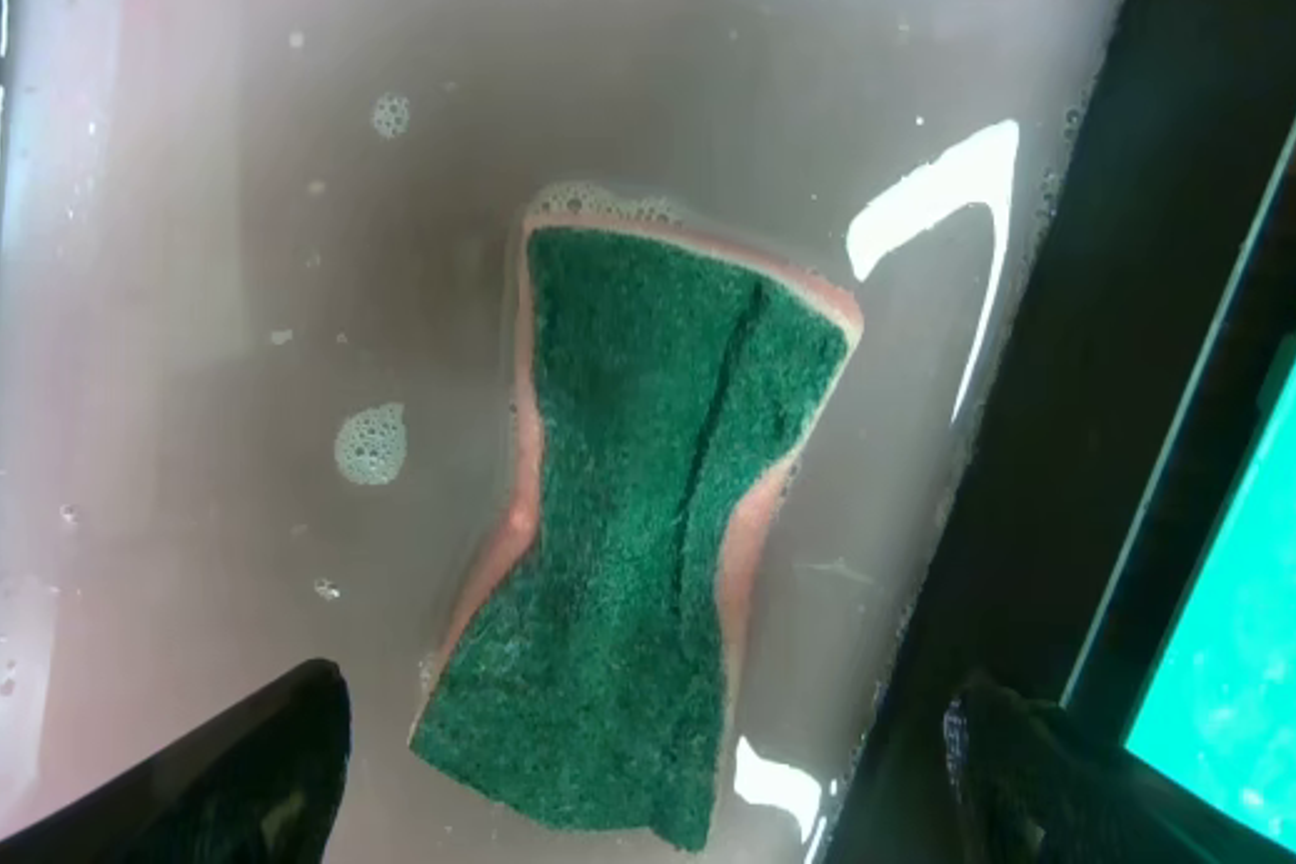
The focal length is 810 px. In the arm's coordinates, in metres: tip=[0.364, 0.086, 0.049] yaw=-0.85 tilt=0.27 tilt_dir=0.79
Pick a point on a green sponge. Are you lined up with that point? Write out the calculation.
Green sponge: at (650, 515)
Spot straight below the gripper: (648, 569)
Error right in the picture ≈ 0.000 m
Error up in the picture ≈ 0.011 m
Picture right, in the arm's axes = (cos(yaw), sin(yaw)) = (cos(-0.85), sin(-0.85)) = (0.660, -0.751)
Picture up, in the arm's axes = (-sin(yaw), cos(yaw)) = (0.751, 0.660)
Move = error right × picture right + error up × picture up = 0.000 × (0.660, -0.751) + 0.011 × (0.751, 0.660) = (0.008, 0.007) m
Target = tip + move = (0.364, 0.086) + (0.008, 0.007) = (0.372, 0.093) m
Length of the move = √(0.008² + 0.007²) = 0.011 m
Lined up (within 0.02 m)? 0.011 < 0.02, so yes
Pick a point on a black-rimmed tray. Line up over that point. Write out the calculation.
Black-rimmed tray: at (1149, 340)
Spot straight below the gripper: (648, 569)
Error right in the picture ≈ 0.065 m
Error up in the picture ≈ 0.042 m
Picture right, in the arm's axes = (cos(yaw), sin(yaw)) = (cos(-0.85), sin(-0.85)) = (0.660, -0.751)
Picture up, in the arm's axes = (-sin(yaw), cos(yaw)) = (0.751, 0.660)
Move = error right × picture right + error up × picture up = 0.065 × (0.660, -0.751) + 0.042 × (0.751, 0.660) = (0.074, -0.021) m
Target = tip + move = (0.364, 0.086) + (0.074, -0.021) = (0.438, 0.065) m
Length of the move = √(0.074² + (-0.021)²) = 0.077 m
Lined up before moving (within 0.02 m)? 0.077 ≥ 0.02, so no
